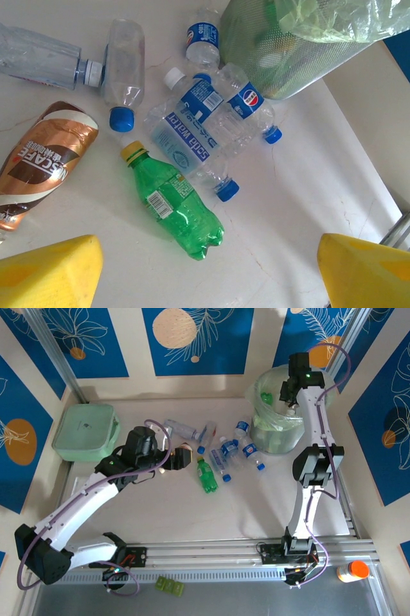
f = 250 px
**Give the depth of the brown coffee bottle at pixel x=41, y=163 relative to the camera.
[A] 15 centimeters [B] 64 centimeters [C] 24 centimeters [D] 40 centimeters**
C

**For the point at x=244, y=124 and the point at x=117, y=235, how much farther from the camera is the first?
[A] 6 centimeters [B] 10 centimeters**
B

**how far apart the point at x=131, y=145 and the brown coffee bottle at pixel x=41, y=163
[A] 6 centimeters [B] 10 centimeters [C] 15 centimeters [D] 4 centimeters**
B

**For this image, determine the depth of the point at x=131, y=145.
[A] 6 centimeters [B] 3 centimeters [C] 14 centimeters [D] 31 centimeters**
D

